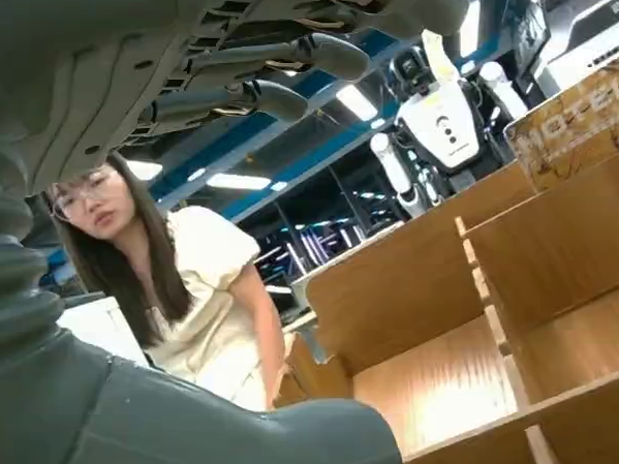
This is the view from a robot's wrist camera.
Query: how far away is point (142, 275) from the camera in this shot
(1) 0.434 m
(2) 0.880 m
Result: (2)
Query: Estimate the distance between the camera and point (581, 186).
(1) 0.104 m
(2) 0.169 m
Result: (2)
Query: Work out which of point (515, 187) and point (363, 360) is closer to the camera.
(1) point (363, 360)
(2) point (515, 187)
Result: (2)
Query: How far apart, point to point, are point (581, 186) and point (142, 275)?
(1) 1.772 m
(2) 0.835 m
Result: (2)
Query: Has point (550, 125) got more than 0.3 m of space between it and the camera?
(1) No
(2) Yes
Result: (1)
Query: What depth would a depth sensor at the camera report for point (231, 315)?
(1) 0.896 m
(2) 0.195 m
(3) 0.418 m
Result: (1)
Query: Give me the depth of point (233, 319).
(1) 1.362 m
(2) 0.895 m
(3) 2.074 m
Result: (2)
